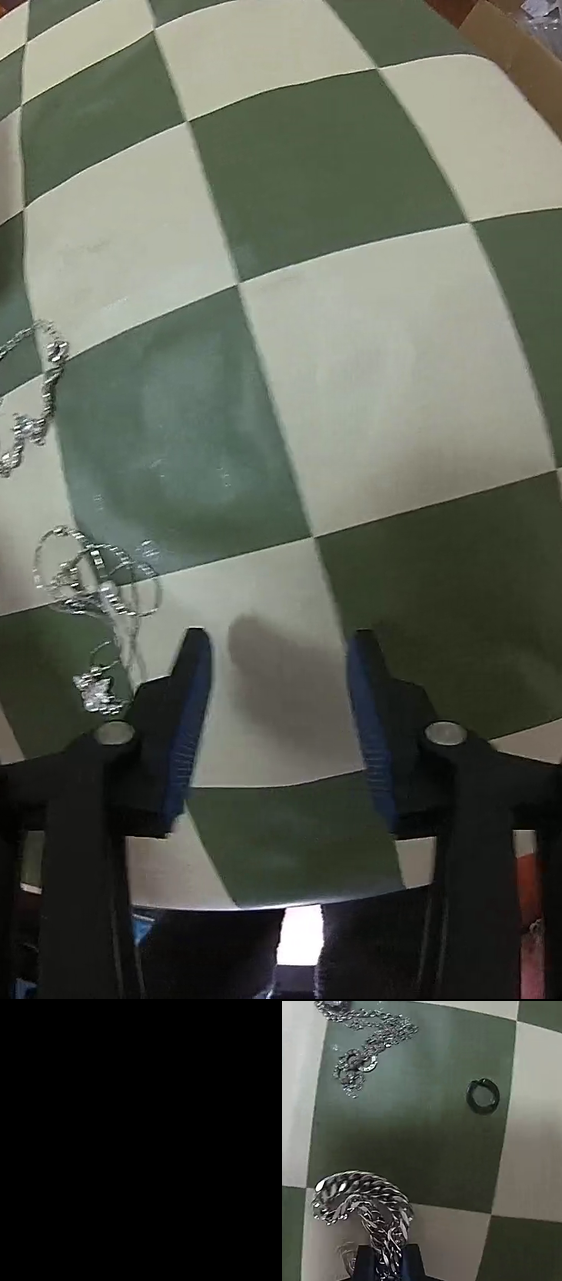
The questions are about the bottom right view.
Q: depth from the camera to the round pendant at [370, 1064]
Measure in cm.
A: around 11 cm
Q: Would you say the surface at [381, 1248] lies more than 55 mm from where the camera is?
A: yep
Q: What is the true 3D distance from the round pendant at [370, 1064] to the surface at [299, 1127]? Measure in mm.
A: around 36 mm
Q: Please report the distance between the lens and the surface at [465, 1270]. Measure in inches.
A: around 5 in
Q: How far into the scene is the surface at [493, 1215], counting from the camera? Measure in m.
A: around 0.12 m
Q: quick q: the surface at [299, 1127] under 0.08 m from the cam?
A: nope
